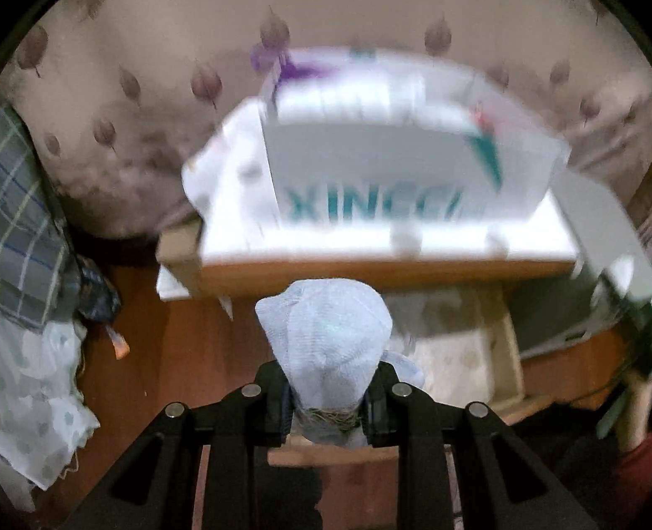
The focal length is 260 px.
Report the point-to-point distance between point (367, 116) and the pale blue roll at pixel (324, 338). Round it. approx. 5 in
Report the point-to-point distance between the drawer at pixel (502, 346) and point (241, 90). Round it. approx. 26 in
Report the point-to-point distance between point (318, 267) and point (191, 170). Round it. approx. 15 in
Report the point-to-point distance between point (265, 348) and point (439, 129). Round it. approx. 25 in
